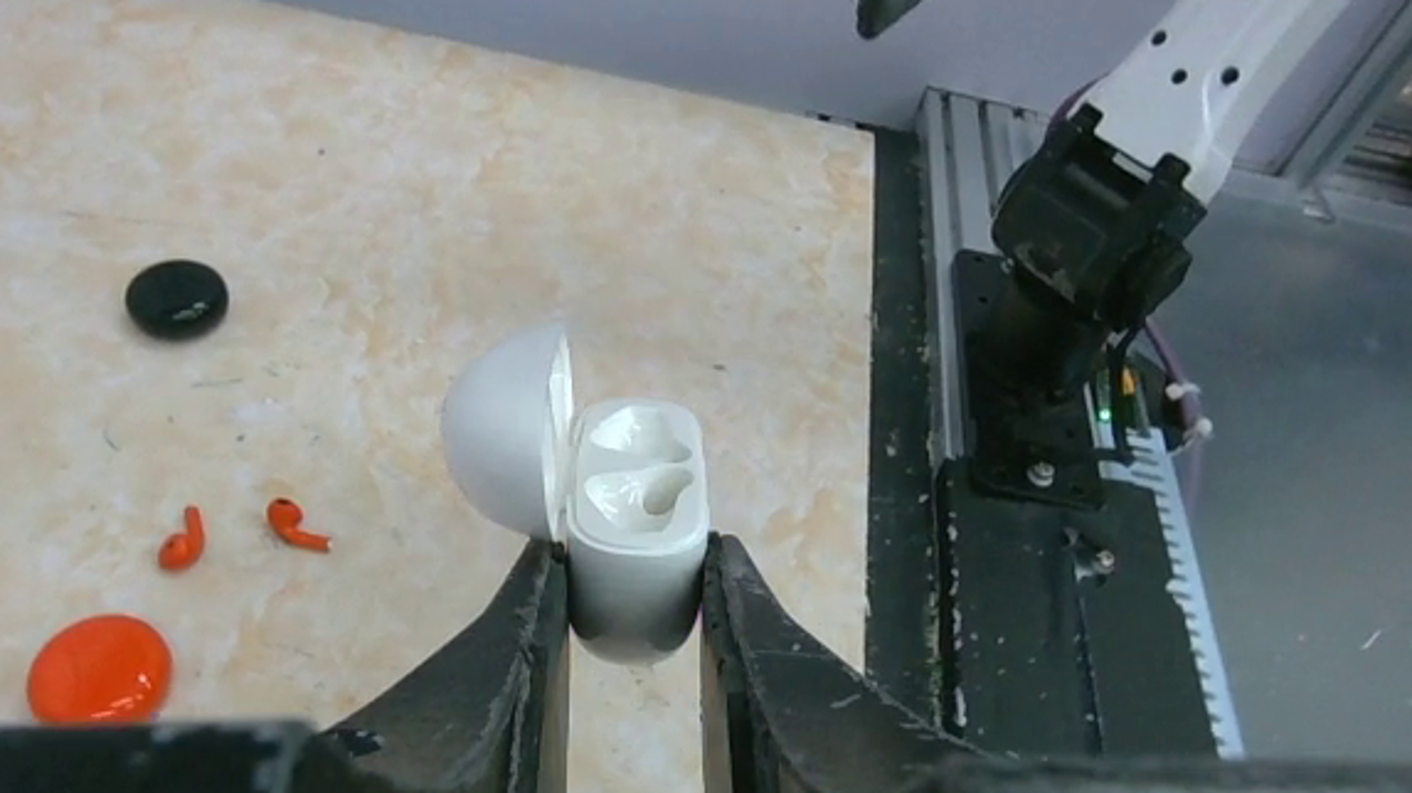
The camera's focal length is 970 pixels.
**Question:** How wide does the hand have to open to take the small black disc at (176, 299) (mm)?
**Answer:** It measures about 48 mm.

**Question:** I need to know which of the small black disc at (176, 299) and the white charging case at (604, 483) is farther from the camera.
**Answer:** The small black disc is deeper.

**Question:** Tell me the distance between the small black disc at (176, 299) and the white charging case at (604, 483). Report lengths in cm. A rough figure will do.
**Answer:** Approximately 42 cm.

